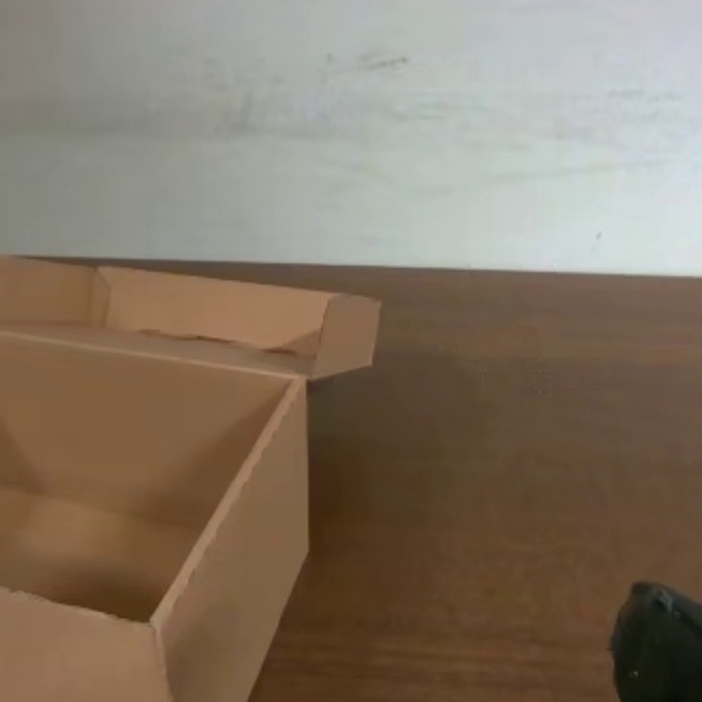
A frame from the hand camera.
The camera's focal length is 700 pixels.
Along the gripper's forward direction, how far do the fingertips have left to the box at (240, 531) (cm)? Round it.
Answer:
12
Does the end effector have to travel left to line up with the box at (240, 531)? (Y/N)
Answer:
Y.
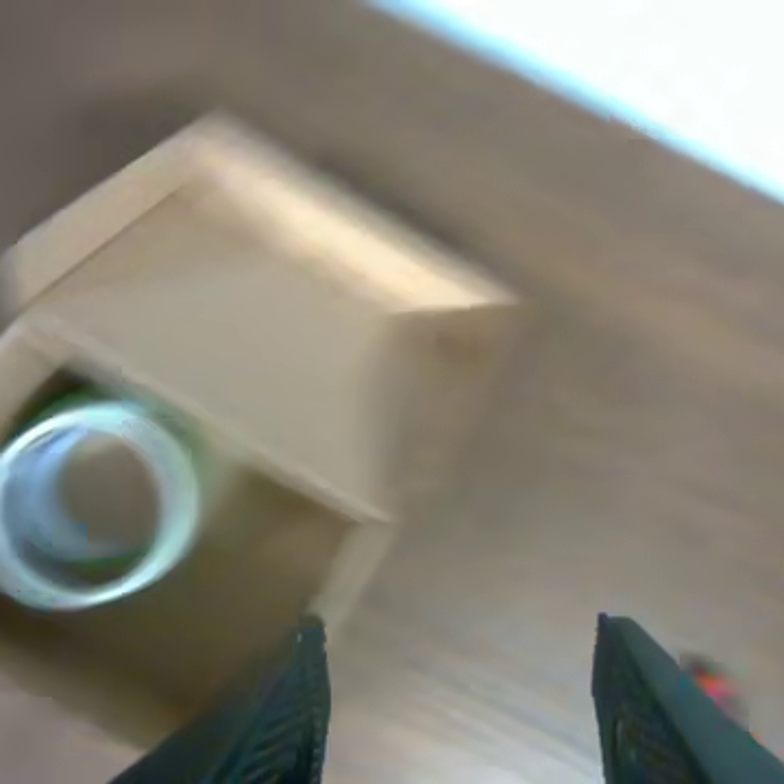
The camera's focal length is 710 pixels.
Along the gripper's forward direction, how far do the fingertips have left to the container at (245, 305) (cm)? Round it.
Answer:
26
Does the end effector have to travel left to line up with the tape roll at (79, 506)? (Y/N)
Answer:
Y.
